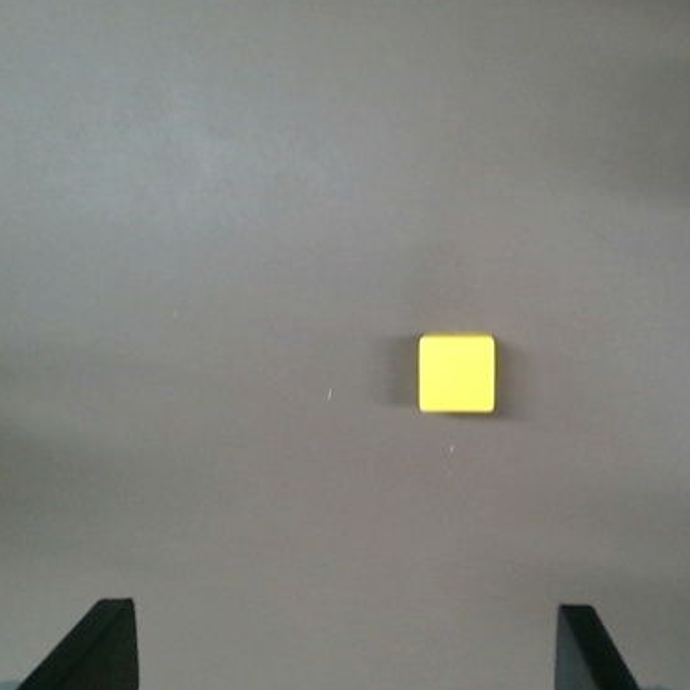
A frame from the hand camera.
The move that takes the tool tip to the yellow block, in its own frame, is 50 mm right, 25 mm up and 316 mm forward.
